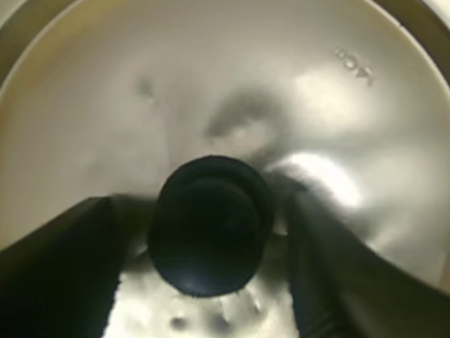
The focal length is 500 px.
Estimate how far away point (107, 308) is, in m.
0.123
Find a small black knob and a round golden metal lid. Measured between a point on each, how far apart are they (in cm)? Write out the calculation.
Small black knob: pixel (209, 230), depth ≈ 10.8 cm
Round golden metal lid: pixel (264, 21), depth ≈ 12.7 cm
Difference across the image ≈ 5.0 cm
Depth difference = 12.7 - 10.8 = 1.9 cm
Total distance = sqrt(difference across the image^2 + depth difference^2) = sqrt(5.0^2 + 1.9^2) = 5.3 cm
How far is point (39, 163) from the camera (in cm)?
12.9
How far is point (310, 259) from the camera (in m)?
0.096
